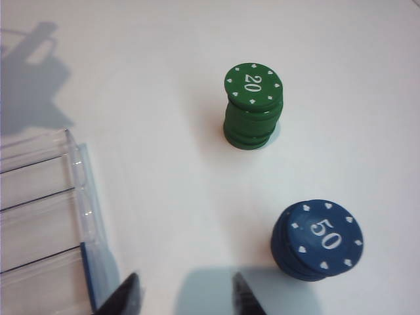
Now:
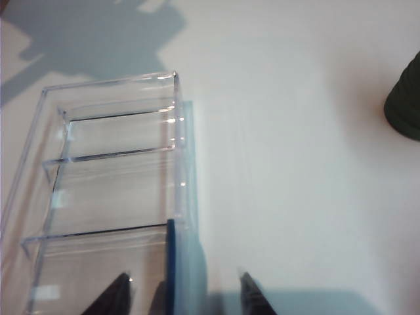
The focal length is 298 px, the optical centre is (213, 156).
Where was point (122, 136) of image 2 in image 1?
[31, 183]
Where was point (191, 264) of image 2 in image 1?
[105, 267]
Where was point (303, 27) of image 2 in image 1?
[165, 69]
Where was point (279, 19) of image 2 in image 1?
[146, 63]
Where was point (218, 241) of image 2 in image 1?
[121, 246]
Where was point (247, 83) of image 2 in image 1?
[128, 122]
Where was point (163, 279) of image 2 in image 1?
[85, 283]
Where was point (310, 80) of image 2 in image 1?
[173, 113]
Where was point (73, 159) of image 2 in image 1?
out of view
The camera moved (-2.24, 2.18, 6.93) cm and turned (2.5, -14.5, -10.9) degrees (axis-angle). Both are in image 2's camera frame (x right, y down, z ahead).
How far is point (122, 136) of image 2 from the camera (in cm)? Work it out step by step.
In image 1: (31, 183)
Lens distortion: small
Corrected for the turn = (31, 183) rotated by (-2.5, 14.5, 10.9) degrees = (119, 168)
Shift in y = 168 − 136 = 32 px
Pixels from centre = 168 − 156 = 12 px
Depth = (focal length × move down − pixels from centre × move ahead) ÷ shift = (298 × 2.18 − 12 × 6.93) ÷ 32 = (649.64 − 83.16) ÷ 32 = 566.48 ÷ 32 = 17.7 cm
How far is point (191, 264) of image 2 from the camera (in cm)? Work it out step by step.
In image 1: (105, 267)
Lens distortion: small
Corrected for the turn = (105, 267) rotated by (-2.5, 14.5, 10.9) degrees = (164, 260)
Shift in x = 164 − 191 = -27 px
Pixels from centre = 164 − 213 = -49 px
Depth = (focal length × move right − pixels from centre × move ahead) ÷ shift = (298 × (-2.24) − (-49) × 6.93) ÷ (-27) = (-667.52 − (-339.57)) ÷ (-27) = -327.95 ÷ (-27) = 12.1 cm
